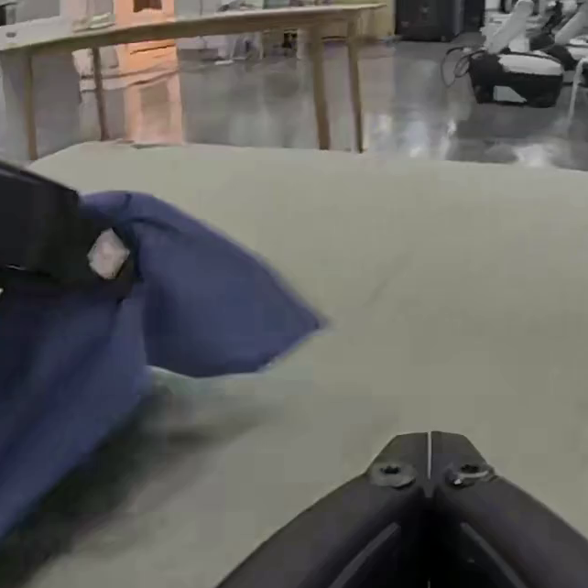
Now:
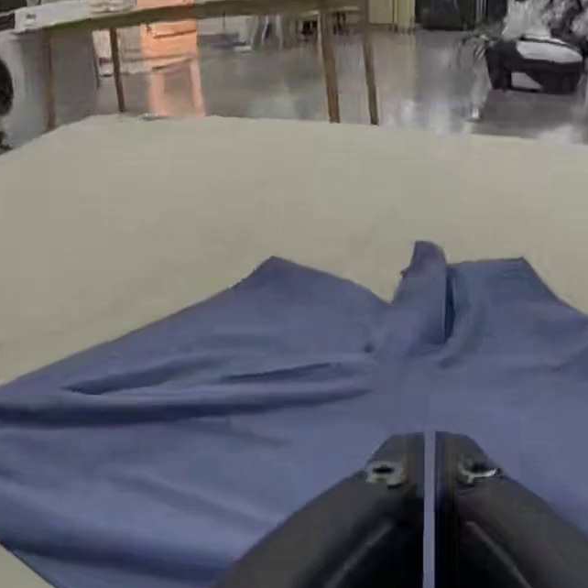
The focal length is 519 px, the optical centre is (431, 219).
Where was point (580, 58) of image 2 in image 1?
[563, 70]
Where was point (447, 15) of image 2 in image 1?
[425, 26]
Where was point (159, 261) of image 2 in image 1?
hidden
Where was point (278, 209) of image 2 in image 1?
[287, 250]
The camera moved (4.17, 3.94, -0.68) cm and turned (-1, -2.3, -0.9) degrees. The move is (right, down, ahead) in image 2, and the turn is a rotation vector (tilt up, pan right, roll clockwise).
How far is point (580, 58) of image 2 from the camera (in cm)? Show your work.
Same point in image 1: (563, 70)
Lens distortion: too large to triangulate
Depth ≈ 352.0 cm
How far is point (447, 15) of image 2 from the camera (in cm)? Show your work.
Same point in image 1: (425, 26)
Lens distortion: too large to triangulate
Depth ≈ 754.7 cm
